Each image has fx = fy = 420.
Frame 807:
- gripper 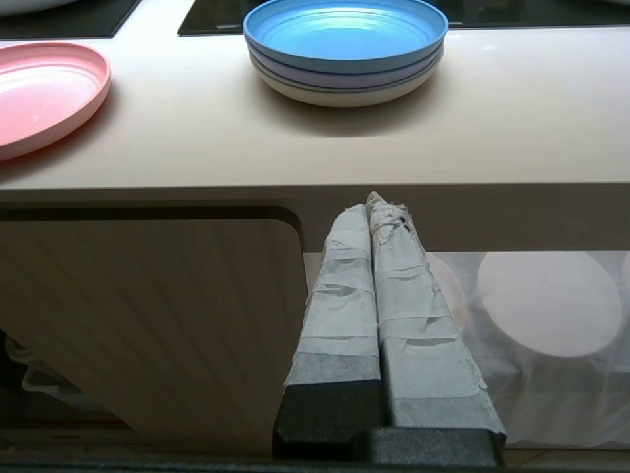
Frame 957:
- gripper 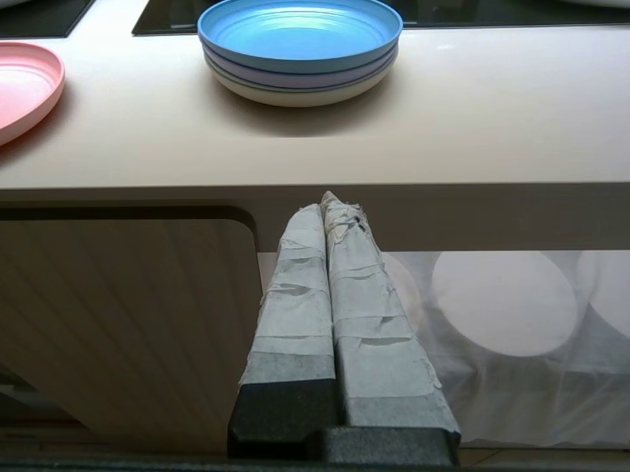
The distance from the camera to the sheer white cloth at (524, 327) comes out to 0.707 m.
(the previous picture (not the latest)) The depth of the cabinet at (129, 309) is 0.490 m.
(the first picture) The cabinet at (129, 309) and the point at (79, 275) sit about 0.071 m from each other.
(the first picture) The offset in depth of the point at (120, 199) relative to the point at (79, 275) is -0.092 m.
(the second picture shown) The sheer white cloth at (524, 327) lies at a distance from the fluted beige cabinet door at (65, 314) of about 0.677 m.
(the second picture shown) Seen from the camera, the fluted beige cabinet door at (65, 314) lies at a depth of 0.474 m.
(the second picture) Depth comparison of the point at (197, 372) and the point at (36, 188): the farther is the point at (197, 372).
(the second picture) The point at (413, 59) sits 0.457 m from the camera.
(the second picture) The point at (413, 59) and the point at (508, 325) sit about 0.469 m from each other.
